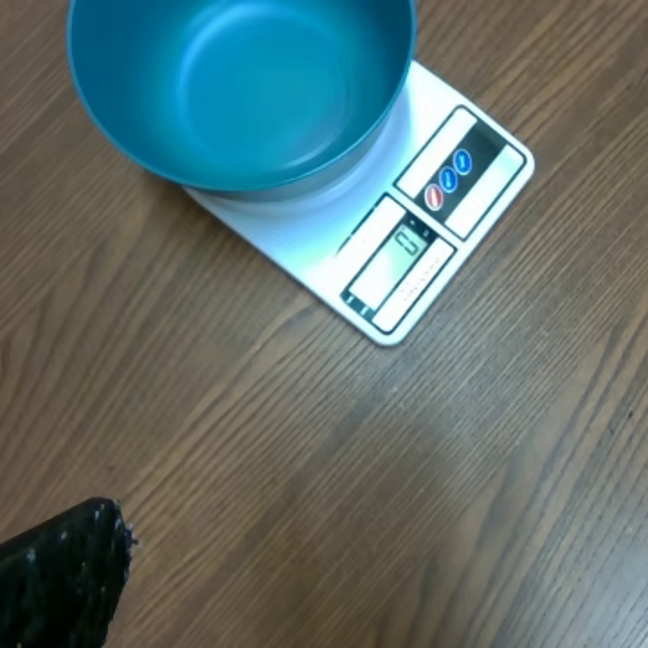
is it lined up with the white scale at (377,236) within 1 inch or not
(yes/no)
no
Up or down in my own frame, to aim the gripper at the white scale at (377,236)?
down
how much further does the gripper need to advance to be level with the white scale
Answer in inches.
10.4 inches
